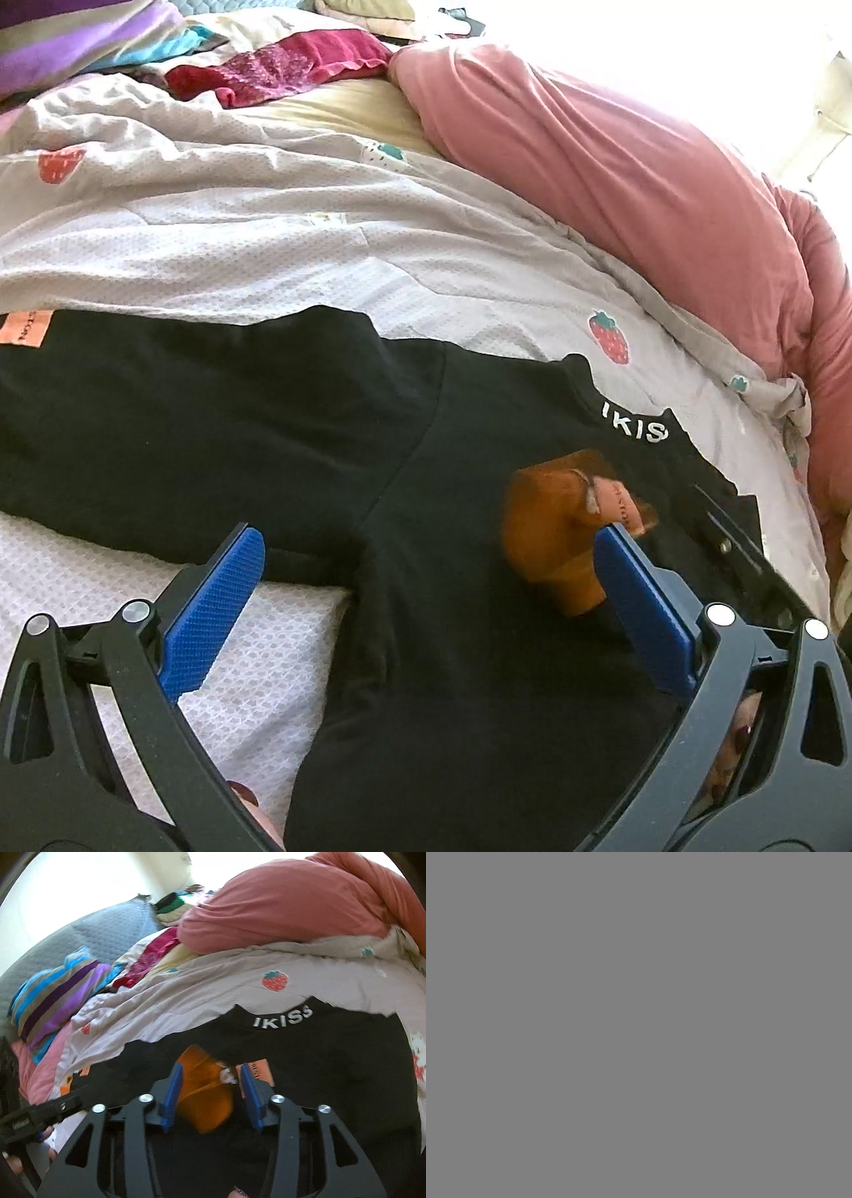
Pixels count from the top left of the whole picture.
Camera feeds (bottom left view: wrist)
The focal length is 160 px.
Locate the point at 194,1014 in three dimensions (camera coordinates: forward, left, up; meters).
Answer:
(0.319, 0.033, 0.023)

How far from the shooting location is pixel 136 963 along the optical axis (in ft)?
2.350

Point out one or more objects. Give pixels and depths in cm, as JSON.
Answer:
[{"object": "grey pillow", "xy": [93, 940], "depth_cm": 78.5}]

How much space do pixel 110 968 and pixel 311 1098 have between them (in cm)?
90.5

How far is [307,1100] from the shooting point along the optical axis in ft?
0.452

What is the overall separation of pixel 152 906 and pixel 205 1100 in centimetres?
198.4

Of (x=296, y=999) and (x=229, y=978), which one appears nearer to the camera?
(x=296, y=999)

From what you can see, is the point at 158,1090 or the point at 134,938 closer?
the point at 158,1090

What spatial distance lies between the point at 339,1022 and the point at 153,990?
1.391 feet

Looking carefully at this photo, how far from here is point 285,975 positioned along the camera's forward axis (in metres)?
0.308

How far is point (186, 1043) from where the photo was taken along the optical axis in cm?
26.0

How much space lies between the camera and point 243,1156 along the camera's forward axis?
0.121m

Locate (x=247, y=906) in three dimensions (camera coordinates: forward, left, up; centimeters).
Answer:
(32.4, -9.2, 30.5)

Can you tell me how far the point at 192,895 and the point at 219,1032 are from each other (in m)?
1.951

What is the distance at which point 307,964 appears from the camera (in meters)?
0.301

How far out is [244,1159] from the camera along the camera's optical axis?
0.118 meters

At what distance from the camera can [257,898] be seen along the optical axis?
0.989ft
